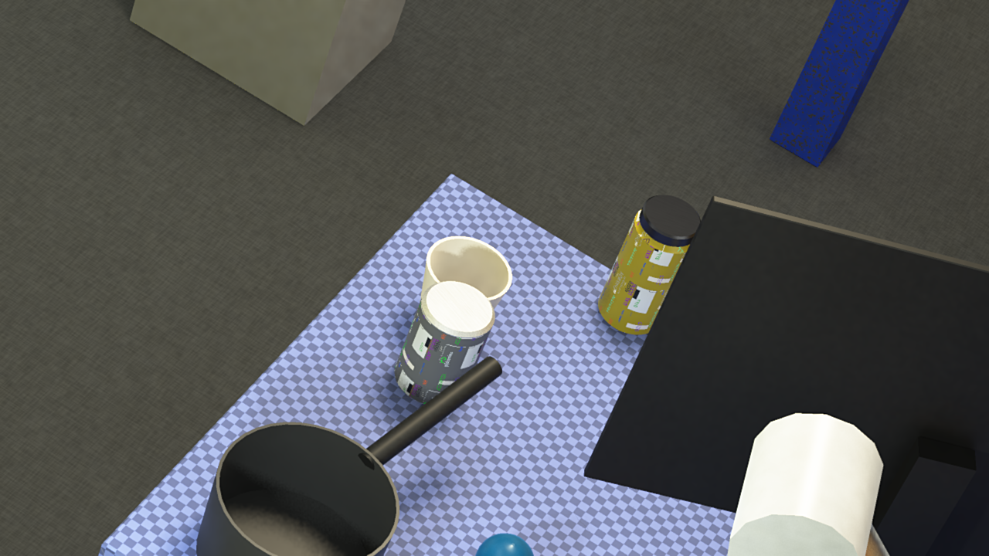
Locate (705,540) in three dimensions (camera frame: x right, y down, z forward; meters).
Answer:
(0.205, 0.256, 2.992)

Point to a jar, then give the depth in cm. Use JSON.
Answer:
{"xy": [647, 263], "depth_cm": 308.7}

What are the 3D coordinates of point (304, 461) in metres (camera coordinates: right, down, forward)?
(-0.176, 0.171, 2.849)

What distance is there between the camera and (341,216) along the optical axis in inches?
166.54

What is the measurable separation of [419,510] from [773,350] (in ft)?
1.351

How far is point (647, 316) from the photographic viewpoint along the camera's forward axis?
313.9cm

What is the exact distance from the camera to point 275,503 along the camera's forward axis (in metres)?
2.862

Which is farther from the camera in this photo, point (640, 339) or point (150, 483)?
point (150, 483)

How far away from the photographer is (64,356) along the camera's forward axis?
3906 mm

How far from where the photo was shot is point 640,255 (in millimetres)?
3087

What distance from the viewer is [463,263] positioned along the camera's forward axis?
308.5 cm

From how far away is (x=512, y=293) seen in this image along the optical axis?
3.156m

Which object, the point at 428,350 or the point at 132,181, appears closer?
the point at 428,350

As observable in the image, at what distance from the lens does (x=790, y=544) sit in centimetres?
244.1

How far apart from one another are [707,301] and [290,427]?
41.8 cm

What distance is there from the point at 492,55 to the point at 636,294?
1496 millimetres

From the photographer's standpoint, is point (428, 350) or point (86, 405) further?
point (86, 405)

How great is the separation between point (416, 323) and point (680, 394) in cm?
33.0
